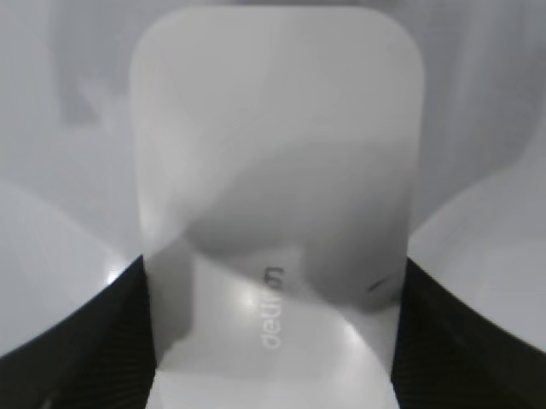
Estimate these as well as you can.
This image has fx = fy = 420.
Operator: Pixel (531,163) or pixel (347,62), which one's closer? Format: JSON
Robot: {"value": "pixel (347,62)"}
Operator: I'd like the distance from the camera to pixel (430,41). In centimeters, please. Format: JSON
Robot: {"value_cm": 10.2}
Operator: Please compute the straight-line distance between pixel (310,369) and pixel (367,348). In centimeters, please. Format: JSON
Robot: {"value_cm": 1.5}
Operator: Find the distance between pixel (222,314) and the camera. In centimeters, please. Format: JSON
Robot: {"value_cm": 10.1}
